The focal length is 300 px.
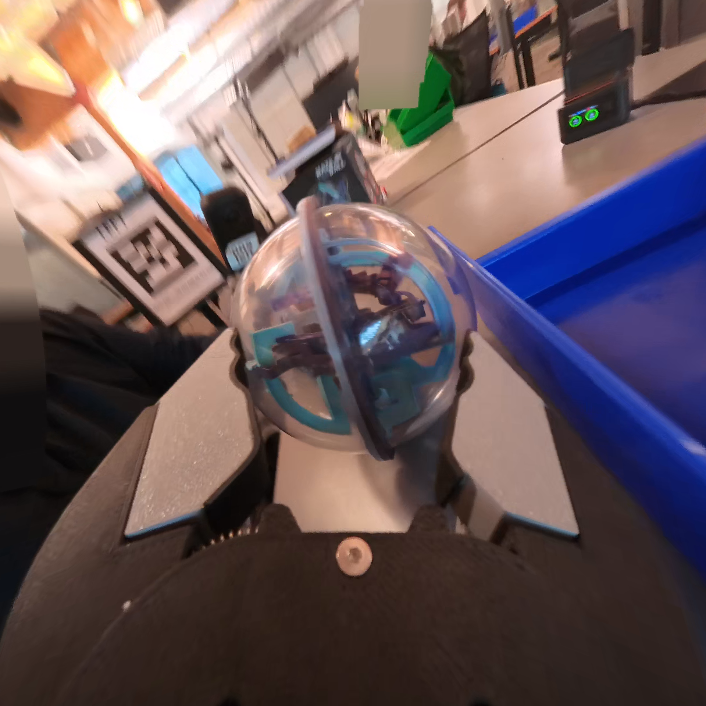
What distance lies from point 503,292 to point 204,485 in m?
0.129

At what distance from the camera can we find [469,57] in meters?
1.710

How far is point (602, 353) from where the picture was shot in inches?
7.58

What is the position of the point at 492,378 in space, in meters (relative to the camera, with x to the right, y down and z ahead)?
(0.046, 0.009, 0.097)

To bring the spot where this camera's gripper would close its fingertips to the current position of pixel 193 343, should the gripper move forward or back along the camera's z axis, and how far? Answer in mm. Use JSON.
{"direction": "forward", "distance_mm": 340}

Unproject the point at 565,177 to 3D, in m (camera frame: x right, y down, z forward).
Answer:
(0.271, -0.223, 0.377)

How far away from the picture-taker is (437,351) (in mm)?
127

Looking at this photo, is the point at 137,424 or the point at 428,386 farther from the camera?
the point at 428,386

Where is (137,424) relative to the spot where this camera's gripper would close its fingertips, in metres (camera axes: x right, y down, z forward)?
(-0.057, 0.033, -0.074)

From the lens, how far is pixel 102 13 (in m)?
3.239

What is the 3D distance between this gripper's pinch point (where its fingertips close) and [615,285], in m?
0.213

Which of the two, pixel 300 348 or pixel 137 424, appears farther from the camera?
pixel 300 348

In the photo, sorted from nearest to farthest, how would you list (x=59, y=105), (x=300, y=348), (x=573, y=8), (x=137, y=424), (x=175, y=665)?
(x=175, y=665), (x=137, y=424), (x=300, y=348), (x=573, y=8), (x=59, y=105)

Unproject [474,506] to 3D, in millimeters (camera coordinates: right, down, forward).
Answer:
(27, 34, 66)

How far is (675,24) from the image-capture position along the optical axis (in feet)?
1.811

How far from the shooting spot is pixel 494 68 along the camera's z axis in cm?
361.9

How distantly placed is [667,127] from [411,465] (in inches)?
18.78

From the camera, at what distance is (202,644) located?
0.041 m

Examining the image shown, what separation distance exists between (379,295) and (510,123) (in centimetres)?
79.1

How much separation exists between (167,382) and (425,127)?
1.188m

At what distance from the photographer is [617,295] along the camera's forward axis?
8.52 inches

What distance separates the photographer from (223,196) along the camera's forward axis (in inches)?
11.04

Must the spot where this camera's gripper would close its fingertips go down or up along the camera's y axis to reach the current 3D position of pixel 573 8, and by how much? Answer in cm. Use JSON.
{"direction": "up", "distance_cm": 225.3}

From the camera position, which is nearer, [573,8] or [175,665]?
[175,665]

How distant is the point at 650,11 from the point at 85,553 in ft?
3.381

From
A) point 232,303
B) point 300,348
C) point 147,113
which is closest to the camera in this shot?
point 300,348

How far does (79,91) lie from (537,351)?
20.333 ft
